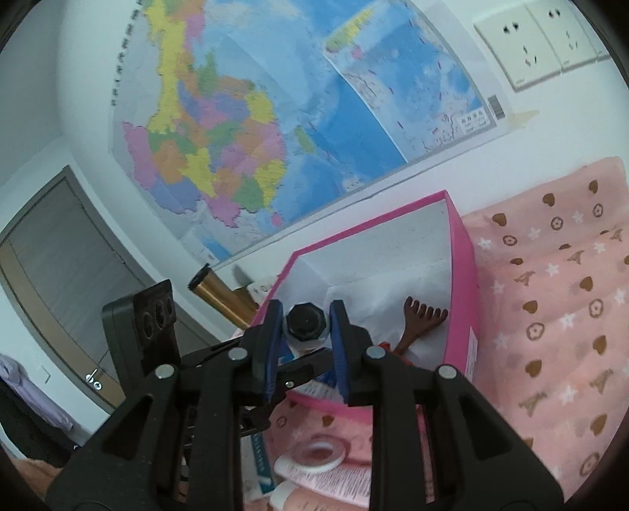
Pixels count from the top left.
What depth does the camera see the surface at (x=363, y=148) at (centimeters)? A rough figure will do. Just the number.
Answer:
30
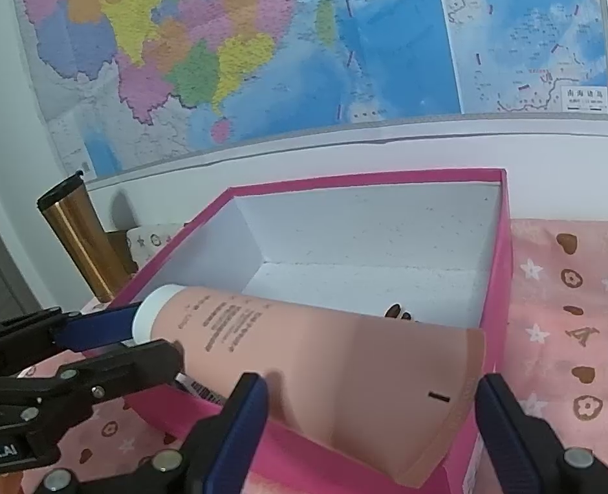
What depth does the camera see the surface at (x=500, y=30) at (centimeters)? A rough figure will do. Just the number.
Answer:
25
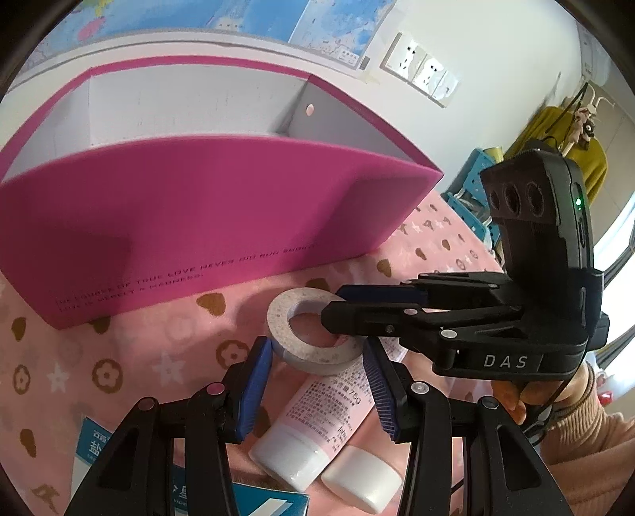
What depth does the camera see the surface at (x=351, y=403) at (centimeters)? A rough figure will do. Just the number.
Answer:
11
